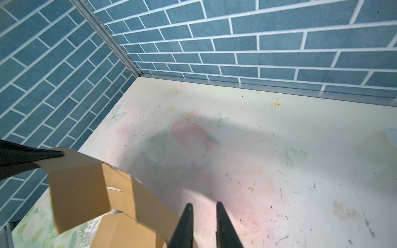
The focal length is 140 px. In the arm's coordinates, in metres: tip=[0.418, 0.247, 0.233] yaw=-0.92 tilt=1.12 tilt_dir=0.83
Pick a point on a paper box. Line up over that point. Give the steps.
Paper box: at (79, 186)
Where the gripper would land: (240, 227)
Offset right in the picture ≈ -0.136 m
Offset up in the picture ≈ 0.027 m
Picture right, in the arm's axes = (cos(yaw), sin(yaw)) = (cos(-0.92), sin(-0.92)) = (0.606, -0.796)
Picture up, in the arm's axes = (-sin(yaw), cos(yaw)) = (0.796, 0.606)
Move = offset right × picture right + offset up × picture up = -0.136 × (0.606, -0.796) + 0.027 × (0.796, 0.606) = (-0.061, 0.125) m
Goal = tip + move = (0.418, 0.247) + (-0.061, 0.125) = (0.357, 0.372) m
Length of the move = √((-0.061)² + 0.125²) = 0.139 m
Lined up already (within 0.02 m)? 0.139 ≥ 0.02, so no
